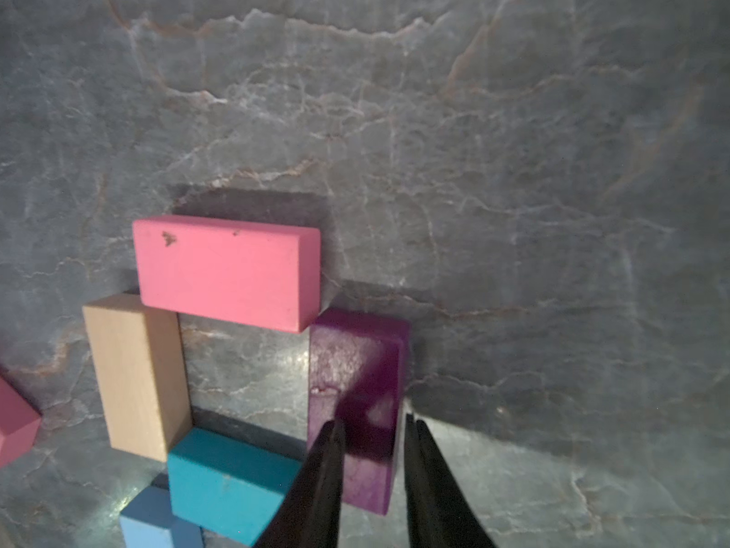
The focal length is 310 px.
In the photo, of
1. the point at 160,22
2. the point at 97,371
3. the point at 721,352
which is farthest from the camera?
the point at 97,371

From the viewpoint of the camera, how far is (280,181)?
0.100m

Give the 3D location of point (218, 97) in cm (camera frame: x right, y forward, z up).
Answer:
(-4.7, 9.9, 5.3)

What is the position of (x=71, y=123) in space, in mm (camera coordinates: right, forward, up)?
(-111, 117, 53)

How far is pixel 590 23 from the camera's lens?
0.231ft

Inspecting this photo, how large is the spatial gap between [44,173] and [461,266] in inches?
6.59

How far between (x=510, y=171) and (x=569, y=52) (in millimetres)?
28

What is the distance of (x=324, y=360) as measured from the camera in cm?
9.2

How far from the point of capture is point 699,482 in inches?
3.41

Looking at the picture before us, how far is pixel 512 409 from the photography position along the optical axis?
0.096m

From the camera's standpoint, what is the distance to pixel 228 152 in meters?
0.103

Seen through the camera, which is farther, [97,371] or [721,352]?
[97,371]

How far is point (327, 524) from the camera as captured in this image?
0.248 ft

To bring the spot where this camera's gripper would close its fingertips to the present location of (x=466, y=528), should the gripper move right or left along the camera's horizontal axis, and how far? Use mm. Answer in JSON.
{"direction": "right", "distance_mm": 18}

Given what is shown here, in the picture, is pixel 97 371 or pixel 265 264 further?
pixel 97 371

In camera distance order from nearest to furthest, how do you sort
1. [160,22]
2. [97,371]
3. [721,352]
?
[721,352], [160,22], [97,371]

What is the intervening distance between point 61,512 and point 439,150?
0.269 meters

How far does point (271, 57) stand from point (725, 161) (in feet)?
0.393

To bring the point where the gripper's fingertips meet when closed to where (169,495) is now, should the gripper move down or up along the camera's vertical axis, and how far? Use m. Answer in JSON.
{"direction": "down", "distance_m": 0.049}

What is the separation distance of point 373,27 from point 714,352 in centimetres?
12.0

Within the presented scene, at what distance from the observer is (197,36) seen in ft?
0.316

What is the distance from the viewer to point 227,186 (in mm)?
105

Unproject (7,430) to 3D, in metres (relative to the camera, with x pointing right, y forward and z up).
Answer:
(-0.173, 0.153, -0.071)

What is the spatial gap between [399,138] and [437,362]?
2.56 inches

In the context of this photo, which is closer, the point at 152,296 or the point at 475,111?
the point at 475,111

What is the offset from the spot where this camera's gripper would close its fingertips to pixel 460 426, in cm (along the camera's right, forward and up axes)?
(3.0, 0.6, 0.2)

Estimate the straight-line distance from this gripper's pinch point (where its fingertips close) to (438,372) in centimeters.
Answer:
2.9
